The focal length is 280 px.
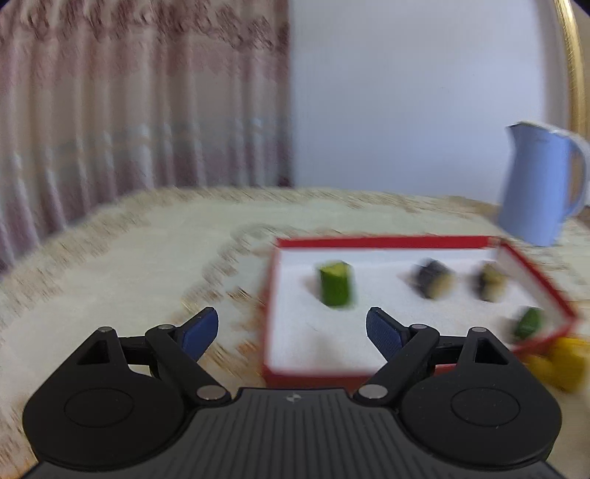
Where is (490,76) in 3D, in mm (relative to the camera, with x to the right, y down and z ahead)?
(766, -654, 711)

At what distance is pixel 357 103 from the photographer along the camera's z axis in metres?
1.084

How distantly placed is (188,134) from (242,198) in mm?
493

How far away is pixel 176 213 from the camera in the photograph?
1.630ft

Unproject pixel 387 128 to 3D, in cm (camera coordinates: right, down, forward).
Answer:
(40.7, -50.5, 107.1)

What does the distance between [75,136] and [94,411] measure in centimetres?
79.7

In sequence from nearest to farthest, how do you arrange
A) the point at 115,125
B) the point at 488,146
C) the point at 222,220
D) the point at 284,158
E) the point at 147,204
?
the point at 222,220
the point at 147,204
the point at 115,125
the point at 488,146
the point at 284,158

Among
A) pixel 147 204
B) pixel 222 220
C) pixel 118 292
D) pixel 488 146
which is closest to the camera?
pixel 118 292

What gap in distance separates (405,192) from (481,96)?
0.564m

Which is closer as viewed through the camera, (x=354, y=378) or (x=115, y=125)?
(x=354, y=378)

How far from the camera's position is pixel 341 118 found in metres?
1.149

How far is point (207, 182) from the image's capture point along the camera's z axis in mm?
976

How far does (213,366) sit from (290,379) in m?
0.074

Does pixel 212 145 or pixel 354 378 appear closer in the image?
pixel 354 378

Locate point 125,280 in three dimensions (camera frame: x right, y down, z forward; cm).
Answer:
(-20.7, 4.5, 29.3)

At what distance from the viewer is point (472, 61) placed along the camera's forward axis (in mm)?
726

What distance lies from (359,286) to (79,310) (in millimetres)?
316

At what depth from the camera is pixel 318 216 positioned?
0.473 metres

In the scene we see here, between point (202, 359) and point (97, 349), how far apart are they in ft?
0.454

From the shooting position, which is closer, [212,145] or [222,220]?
[222,220]

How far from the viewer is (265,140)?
123.1cm

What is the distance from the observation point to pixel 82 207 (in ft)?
1.987

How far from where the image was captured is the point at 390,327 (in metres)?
0.105
